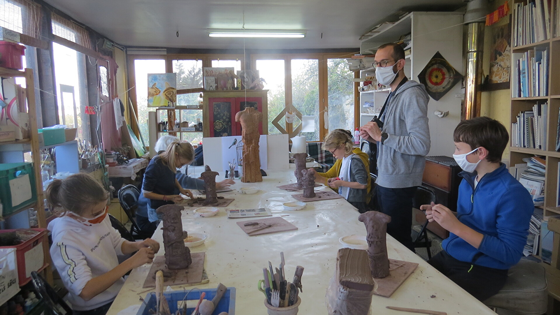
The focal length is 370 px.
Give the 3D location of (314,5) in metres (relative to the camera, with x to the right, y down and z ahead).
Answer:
(0.42, -1.88, 4.56)

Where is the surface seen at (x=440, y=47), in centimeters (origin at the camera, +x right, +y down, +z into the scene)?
(196, -134, 451)

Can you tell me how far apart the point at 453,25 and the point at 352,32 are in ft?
6.19

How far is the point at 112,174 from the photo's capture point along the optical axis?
5363mm

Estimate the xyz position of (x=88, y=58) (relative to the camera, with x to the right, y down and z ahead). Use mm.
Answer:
(-2878, -1487, 5539)

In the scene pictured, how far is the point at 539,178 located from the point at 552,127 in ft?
1.40

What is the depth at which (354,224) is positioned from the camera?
2.04 m

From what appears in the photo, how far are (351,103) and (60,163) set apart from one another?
5386 millimetres

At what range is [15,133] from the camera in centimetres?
252

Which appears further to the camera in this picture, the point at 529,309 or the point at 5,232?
the point at 5,232

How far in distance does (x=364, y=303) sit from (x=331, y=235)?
1.10m

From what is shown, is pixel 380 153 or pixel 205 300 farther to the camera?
pixel 380 153

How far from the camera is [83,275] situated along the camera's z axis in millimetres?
1469

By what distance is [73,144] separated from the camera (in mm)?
4059

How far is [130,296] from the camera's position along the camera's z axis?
4.28 ft

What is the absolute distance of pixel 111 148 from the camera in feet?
19.5

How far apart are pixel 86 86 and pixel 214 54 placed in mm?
2474

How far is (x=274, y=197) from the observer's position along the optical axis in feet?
9.16

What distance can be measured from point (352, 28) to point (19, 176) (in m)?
4.97

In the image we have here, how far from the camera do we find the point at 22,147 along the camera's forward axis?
2.74 meters

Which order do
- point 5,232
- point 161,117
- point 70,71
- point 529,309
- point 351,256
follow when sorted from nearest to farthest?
point 351,256
point 529,309
point 5,232
point 70,71
point 161,117

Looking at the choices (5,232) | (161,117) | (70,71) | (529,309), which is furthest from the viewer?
(161,117)

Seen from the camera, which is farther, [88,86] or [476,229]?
[88,86]
